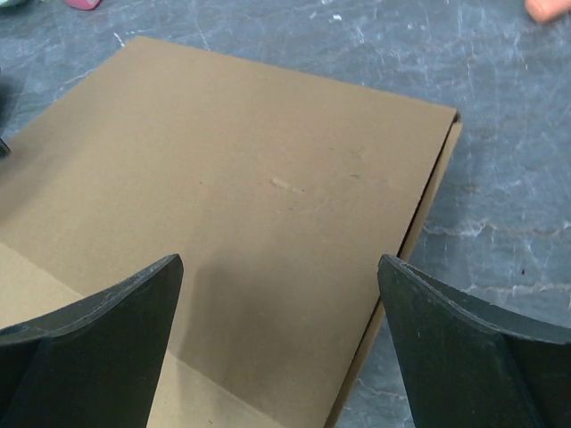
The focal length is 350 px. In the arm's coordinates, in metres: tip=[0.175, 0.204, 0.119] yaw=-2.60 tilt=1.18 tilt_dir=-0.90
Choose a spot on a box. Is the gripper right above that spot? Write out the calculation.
Box: pixel (280, 177)
Where the gripper would land: (286, 267)
Offset right in the image ~ -0.006 m
Offset up in the image ~ 0.049 m
Image right, in the arm's axes = (cos(yaw), sin(yaw)) = (cos(-2.60), sin(-2.60)) = (-0.857, -0.516)
Image up, in the arm's axes = (-sin(yaw), cos(yaw)) = (0.516, -0.857)
Move = offset right * image right + offset up * image up = -0.006 * (-0.857, -0.516) + 0.049 * (0.516, -0.857) = (0.030, -0.039) m
New position = tip + move = (0.175, 0.204) + (0.030, -0.039) = (0.205, 0.165) m
Distance to move = sqrt(0.030**2 + (-0.039)**2) = 0.049 m
Lined up (within 0.02 m)? 0.049 >= 0.02, so no
